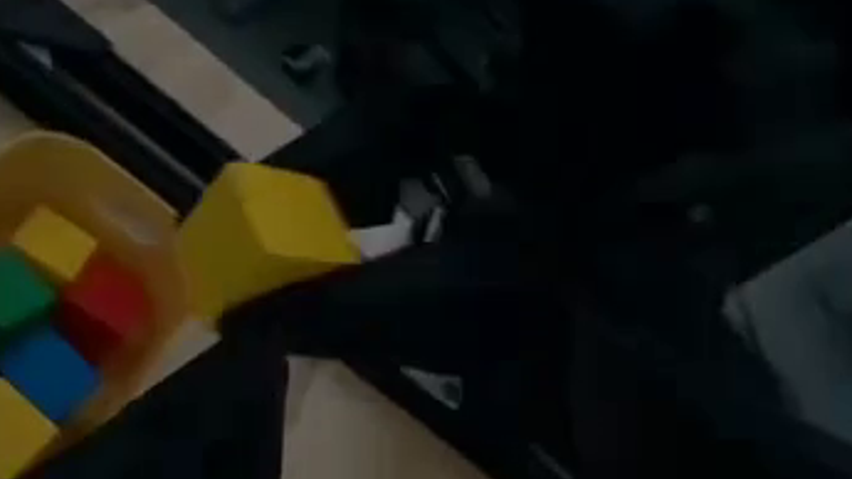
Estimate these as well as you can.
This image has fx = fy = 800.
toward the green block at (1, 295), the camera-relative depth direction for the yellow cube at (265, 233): farther
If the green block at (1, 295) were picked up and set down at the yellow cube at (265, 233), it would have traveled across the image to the right.
